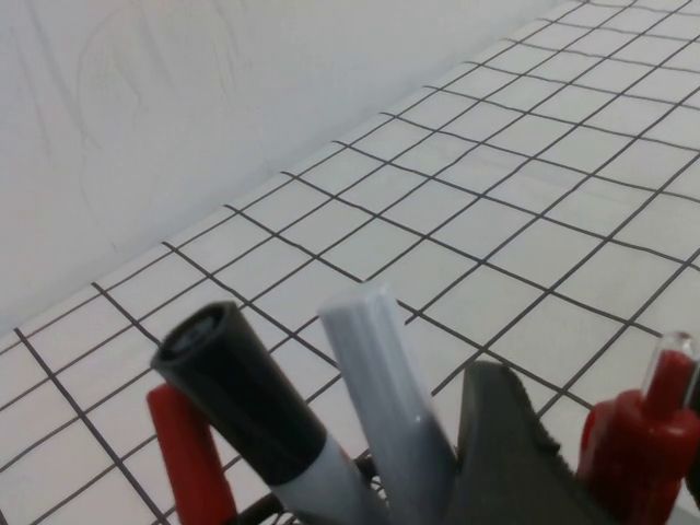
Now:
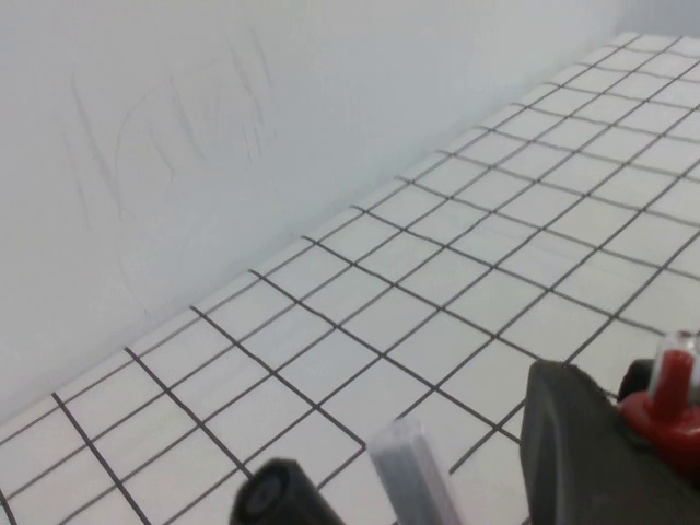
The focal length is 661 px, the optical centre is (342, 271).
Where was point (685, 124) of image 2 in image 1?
[682, 55]
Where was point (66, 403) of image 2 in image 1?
[28, 337]
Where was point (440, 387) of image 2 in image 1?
[423, 312]
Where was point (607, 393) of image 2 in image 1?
[599, 313]
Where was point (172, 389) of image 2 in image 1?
[140, 322]
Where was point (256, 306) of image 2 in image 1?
[231, 240]
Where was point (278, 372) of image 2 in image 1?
[253, 302]
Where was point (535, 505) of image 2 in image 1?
on the gripper
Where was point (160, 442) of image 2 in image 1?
[126, 373]
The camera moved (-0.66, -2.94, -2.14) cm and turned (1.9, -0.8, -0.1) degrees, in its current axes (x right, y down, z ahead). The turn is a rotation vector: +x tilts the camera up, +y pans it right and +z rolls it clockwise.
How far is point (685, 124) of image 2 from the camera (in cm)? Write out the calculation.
Same point in image 1: (682, 55)
Lens distortion: small
Corrected for the turn = (682, 55) rotated by (-1.9, 0.8, 0.1) degrees = (691, 78)
Disparity in y = 78 - 124 = -46 px
Pixels from centre = 78 - 271 = -193 px
Depth = (focal length * move down - pixels from centre * move ahead) / disparity = (661 * (-2.94) - (-193) * (-2.14)) / (-46) = (-1943.34 - 413.02) / (-46) = -2356.36 / (-46) = 51.2 cm
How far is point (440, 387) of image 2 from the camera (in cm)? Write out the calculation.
Same point in image 1: (423, 312)
Lens distortion: small
Corrected for the turn = (423, 312) rotated by (-1.9, 0.8, 0.1) degrees = (433, 334)
Disparity in y = 334 - 387 = -53 px
Pixels from centre = 334 - 271 = 63 px
Depth = (focal length * move down - pixels from centre * move ahead) / disparity = (661 * (-2.94) - 63 * (-2.14)) / (-53) = (-1943.34 - (-134.82)) / (-53) = -1808.52 / (-53) = 34.1 cm
